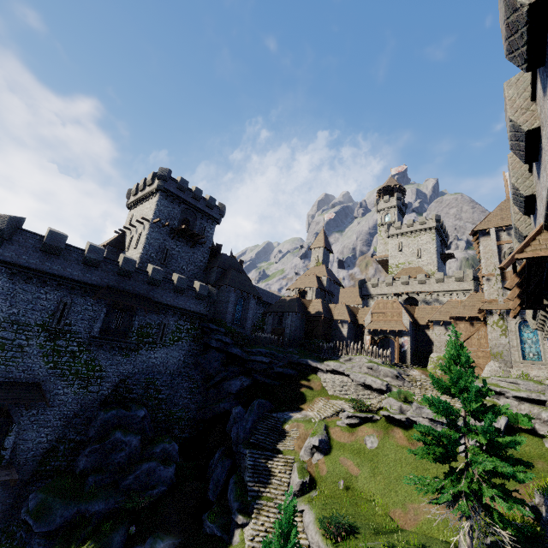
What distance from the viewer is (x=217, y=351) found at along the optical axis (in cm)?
3394

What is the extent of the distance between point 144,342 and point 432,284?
49.0 metres

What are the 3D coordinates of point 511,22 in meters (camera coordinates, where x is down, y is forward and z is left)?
(-4.60, 5.02, -4.35)

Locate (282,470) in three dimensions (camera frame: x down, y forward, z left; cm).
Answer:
(1589, 2216, -73)

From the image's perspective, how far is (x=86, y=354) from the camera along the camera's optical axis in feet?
79.9

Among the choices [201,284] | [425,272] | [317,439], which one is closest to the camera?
[317,439]

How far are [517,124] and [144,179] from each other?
43.1 meters

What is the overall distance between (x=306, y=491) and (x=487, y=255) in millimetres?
29081

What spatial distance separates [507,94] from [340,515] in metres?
20.3

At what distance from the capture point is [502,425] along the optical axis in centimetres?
2034

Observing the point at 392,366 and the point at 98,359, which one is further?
the point at 392,366

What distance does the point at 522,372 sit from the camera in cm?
2395

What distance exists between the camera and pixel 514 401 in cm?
2320

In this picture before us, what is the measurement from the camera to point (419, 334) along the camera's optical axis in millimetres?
39438

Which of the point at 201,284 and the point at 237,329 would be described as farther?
the point at 237,329

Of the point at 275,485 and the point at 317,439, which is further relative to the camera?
the point at 317,439

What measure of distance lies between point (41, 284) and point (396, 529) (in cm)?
3022

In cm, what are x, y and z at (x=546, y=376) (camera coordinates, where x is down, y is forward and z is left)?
(886, 2372, -2361)

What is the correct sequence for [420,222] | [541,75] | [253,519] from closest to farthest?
[541,75] → [253,519] → [420,222]

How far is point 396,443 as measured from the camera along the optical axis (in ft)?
71.2

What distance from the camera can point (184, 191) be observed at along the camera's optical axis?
39.3 metres

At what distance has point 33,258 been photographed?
72.1ft

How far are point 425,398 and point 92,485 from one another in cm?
2397
